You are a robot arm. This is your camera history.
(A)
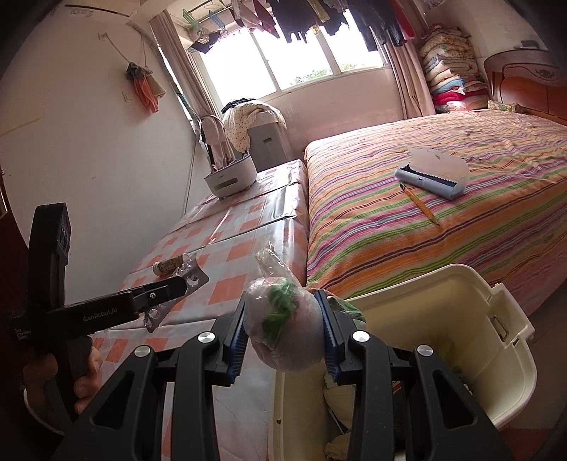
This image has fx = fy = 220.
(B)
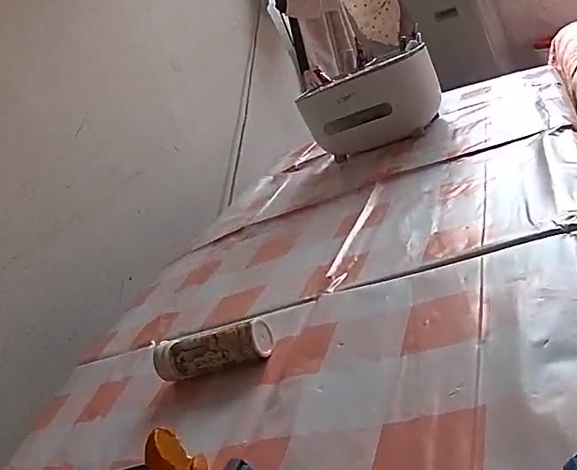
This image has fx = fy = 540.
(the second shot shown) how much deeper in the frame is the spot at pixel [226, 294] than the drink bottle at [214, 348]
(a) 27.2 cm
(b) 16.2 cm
(b) 16.2 cm
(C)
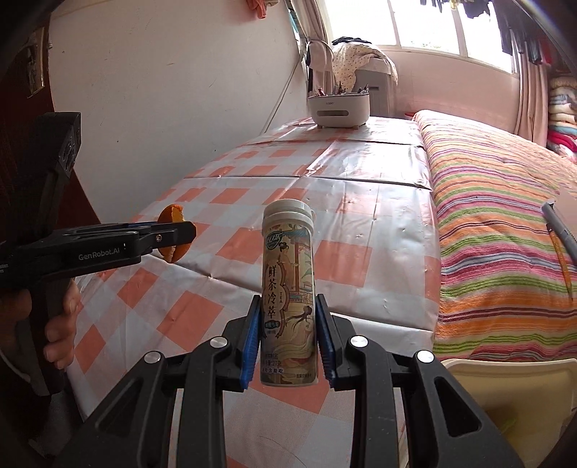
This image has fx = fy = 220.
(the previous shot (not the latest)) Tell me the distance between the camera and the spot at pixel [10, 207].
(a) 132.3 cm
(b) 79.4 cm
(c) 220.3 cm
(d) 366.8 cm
(b) 79.4 cm
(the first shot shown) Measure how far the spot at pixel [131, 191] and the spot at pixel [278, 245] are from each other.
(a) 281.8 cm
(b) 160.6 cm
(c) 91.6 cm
(c) 91.6 cm
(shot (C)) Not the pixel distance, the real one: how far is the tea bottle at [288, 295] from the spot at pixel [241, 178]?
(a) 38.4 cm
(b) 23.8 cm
(a) 38.4 cm
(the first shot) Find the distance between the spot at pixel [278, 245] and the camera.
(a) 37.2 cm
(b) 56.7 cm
(a) 37.2 cm
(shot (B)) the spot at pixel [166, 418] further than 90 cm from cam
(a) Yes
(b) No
(b) No
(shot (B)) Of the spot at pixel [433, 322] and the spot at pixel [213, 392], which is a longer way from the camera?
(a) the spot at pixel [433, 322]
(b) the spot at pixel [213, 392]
(b) the spot at pixel [213, 392]
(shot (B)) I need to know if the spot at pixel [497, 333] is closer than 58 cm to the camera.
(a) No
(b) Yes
(b) Yes
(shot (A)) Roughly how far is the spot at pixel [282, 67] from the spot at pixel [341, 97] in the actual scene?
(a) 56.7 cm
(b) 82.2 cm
(b) 82.2 cm
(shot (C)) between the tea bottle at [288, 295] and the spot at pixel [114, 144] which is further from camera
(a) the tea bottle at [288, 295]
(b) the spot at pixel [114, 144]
(b) the spot at pixel [114, 144]
